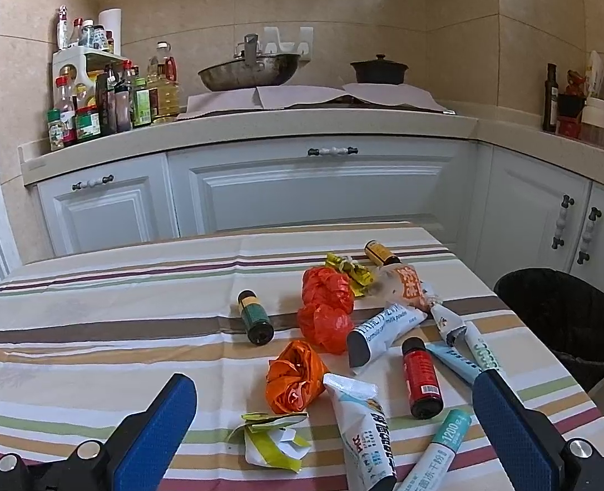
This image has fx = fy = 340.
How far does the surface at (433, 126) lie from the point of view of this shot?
It's 78.3 cm away.
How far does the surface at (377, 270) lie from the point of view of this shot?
It's 35.2 cm away.
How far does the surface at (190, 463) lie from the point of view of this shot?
It's 17.9 cm away.
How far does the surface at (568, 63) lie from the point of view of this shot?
It's 78.1 cm away.
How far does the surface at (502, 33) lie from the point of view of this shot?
It's 75.0 cm away.
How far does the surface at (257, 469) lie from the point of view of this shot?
It's 17.7 cm away.
